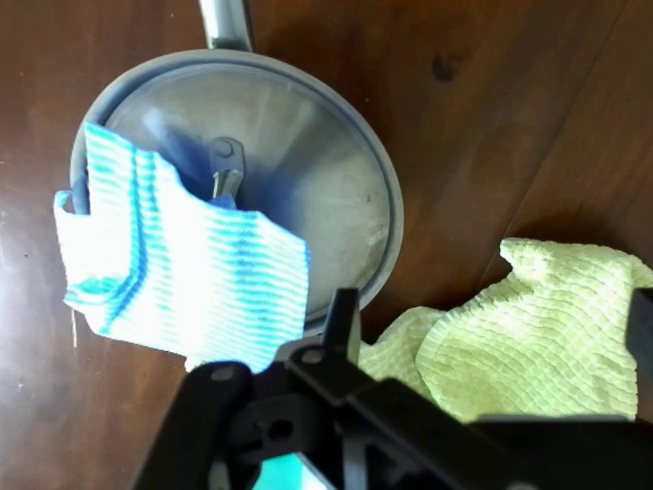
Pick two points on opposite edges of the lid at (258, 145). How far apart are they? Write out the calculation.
True size: about 16.7 cm
Edge pixels: (178, 68), (389, 271)
Size in the image = sqrt((389 - 178)^2 + (271 - 68)^2) = 293 px
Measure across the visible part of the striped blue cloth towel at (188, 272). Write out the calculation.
True size: about 15.6 cm
Edge pixels: (54, 209), (302, 327)
Size in the image = sqrt((302 - 54)^2 + (327 - 209)^2) = 275 px
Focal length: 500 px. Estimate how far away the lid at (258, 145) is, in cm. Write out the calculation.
Distance from the camera = focal length * true size / size in the image = 500 * 16.7 / 293 = 28.5 cm
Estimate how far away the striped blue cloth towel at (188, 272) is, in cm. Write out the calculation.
Distance from the camera = focal length * true size / size in the image = 500 * 15.6 / 275 = 28.4 cm
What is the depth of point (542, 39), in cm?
34.5
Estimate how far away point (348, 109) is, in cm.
27.3
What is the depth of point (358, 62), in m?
0.349
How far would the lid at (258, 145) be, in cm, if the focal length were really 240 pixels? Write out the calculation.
Distance from the camera = focal length * true size / size in the image = 240 * 16.7 / 293 = 13.7 cm
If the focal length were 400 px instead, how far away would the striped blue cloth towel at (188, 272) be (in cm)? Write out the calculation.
Distance from the camera = focal length * true size / size in the image = 400 * 15.6 / 275 = 22.7 cm
